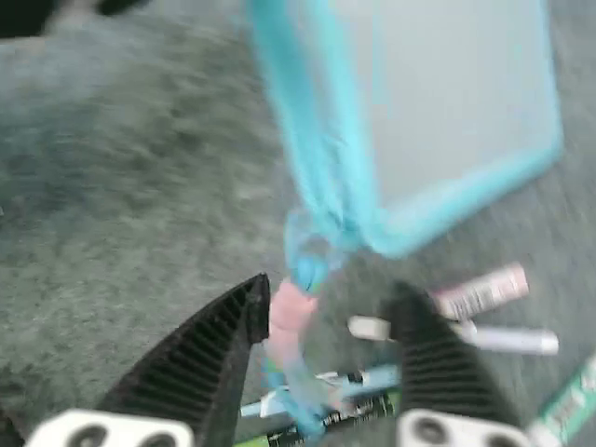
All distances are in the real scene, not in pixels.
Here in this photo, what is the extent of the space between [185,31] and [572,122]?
0.833 ft

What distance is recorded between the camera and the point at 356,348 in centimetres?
25.4

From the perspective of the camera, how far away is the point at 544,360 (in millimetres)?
284

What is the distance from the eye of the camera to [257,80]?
0.24 m

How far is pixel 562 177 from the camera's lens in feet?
0.93

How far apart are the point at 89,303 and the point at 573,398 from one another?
0.30 m

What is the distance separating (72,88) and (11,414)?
172mm

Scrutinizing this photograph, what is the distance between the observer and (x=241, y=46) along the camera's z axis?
236mm

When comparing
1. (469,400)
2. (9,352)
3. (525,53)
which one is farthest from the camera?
(525,53)

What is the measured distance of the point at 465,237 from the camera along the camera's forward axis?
10.57 inches

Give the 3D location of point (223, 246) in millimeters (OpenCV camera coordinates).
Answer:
(-47, 13, 236)

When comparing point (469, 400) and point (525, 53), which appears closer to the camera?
point (469, 400)

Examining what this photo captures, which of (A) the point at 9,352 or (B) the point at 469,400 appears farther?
(A) the point at 9,352

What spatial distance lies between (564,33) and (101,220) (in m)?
0.31

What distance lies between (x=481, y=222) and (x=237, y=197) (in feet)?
0.51

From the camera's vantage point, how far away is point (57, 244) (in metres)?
0.22

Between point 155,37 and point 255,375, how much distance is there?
19.5 centimetres

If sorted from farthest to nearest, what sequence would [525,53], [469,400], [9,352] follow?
1. [525,53]
2. [9,352]
3. [469,400]

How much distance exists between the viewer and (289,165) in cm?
24.3

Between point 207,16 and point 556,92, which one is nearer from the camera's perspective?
point 207,16

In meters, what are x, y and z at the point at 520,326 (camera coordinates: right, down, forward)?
(0.141, 0.068, 0.279)

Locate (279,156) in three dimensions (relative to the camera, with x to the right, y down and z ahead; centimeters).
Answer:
(-1.6, -3.9, 24.2)

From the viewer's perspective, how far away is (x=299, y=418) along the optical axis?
24.6 cm
